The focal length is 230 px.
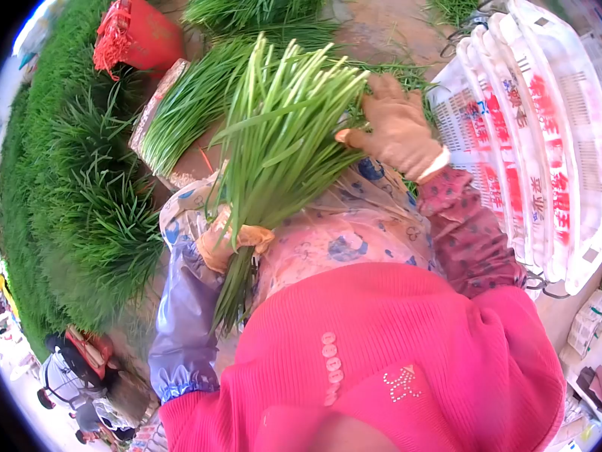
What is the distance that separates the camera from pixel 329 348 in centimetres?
17.7

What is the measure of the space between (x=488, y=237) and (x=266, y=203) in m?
0.295

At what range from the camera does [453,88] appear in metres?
0.487

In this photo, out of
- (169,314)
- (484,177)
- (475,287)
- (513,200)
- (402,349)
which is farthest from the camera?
(484,177)

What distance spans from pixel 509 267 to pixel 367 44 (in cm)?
92.2

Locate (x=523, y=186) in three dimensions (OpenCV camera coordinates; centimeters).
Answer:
(51.3, -8.9, 33.9)

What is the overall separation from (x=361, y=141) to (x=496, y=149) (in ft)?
1.410

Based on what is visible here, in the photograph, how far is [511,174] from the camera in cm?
39.8

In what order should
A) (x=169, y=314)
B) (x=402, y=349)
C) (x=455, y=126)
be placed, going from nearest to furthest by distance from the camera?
(x=402, y=349)
(x=169, y=314)
(x=455, y=126)

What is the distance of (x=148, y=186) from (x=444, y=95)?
1135mm

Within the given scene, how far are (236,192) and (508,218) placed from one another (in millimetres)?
644

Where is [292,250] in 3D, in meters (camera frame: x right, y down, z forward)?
(-0.011, 0.032, 0.299)

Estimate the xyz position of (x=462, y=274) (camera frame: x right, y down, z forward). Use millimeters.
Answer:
(212, 66, 247)

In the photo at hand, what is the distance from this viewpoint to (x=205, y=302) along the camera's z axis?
0.957 ft

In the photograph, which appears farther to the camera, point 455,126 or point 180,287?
point 455,126

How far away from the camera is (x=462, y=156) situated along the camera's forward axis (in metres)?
0.604

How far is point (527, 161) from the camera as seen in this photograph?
0.316 m

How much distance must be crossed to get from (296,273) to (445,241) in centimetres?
20.3

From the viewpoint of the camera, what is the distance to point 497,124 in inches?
14.43

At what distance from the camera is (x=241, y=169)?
280mm

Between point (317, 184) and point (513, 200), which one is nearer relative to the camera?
point (317, 184)

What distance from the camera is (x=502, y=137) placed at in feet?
1.231

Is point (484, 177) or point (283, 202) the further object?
point (484, 177)
